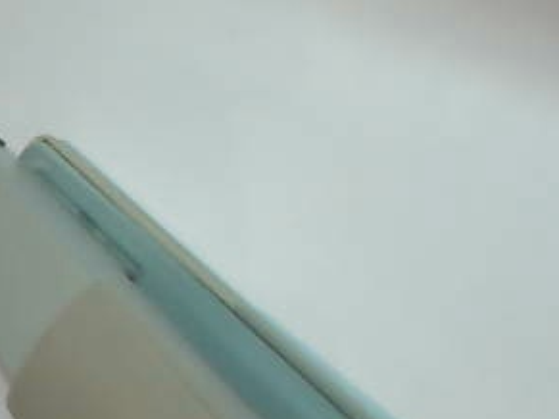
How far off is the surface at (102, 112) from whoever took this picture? 217 mm.
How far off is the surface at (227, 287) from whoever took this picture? 179 mm.
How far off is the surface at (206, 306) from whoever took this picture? 173 mm.
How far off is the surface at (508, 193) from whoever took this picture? 158 mm.
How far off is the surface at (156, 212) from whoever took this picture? 196 mm.
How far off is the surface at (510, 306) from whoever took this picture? 150 mm.
